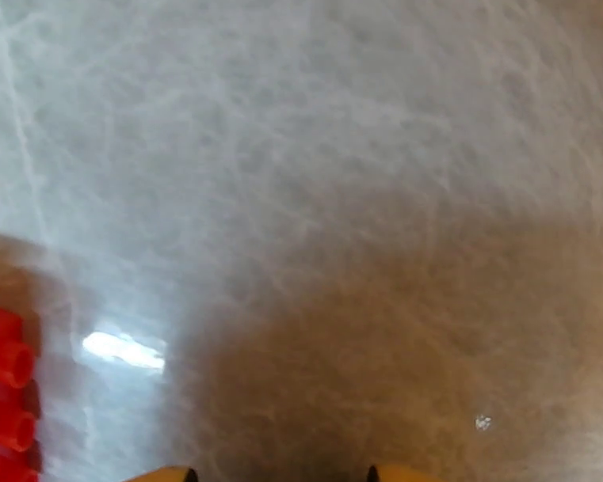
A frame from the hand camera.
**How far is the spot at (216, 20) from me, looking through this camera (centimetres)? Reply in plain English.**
The distance from the camera to the spot at (216, 20) is 8.5 cm.

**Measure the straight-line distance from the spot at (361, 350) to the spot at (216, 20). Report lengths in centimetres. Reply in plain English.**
As the crow flies, the spot at (361, 350) to the spot at (216, 20) is 6.3 cm.

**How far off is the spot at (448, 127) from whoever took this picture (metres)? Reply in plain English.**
Looking through the camera, the spot at (448, 127) is about 0.085 m away.

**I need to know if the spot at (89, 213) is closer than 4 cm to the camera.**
no

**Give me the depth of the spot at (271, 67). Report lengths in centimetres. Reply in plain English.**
Looking through the camera, the spot at (271, 67) is about 8.6 cm away.

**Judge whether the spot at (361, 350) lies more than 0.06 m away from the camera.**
yes

